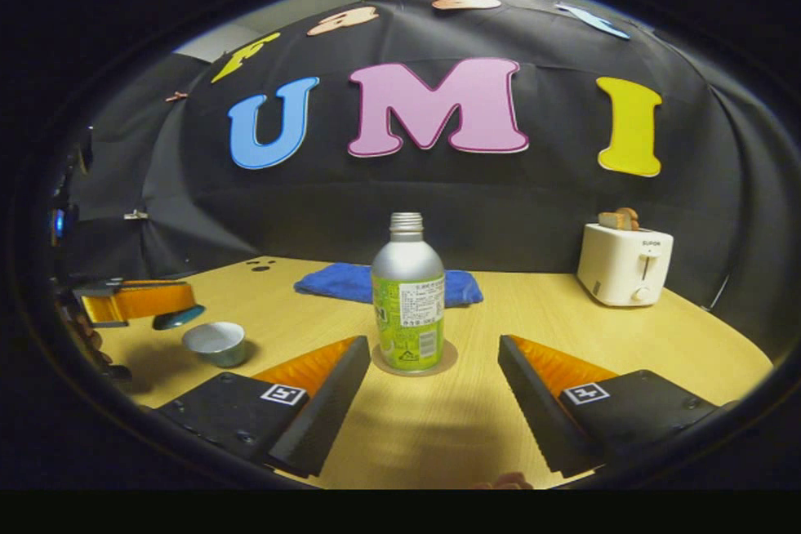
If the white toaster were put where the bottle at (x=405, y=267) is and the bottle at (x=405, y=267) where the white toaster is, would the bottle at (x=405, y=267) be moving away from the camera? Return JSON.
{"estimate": "yes"}
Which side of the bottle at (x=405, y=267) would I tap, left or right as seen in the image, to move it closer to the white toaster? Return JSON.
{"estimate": "left"}
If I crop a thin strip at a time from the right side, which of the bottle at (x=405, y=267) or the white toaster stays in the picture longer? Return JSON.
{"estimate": "the bottle"}
